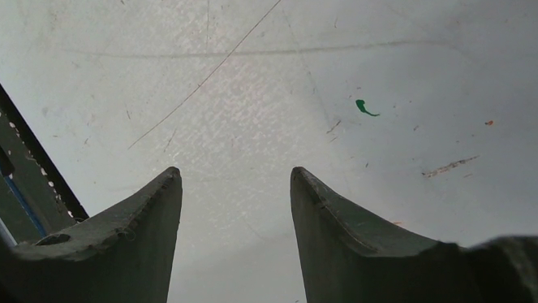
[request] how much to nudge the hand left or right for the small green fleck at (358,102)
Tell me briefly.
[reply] 0.061 m right, approximately.
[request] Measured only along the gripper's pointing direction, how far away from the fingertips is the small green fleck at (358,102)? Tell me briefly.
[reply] About 0.040 m.
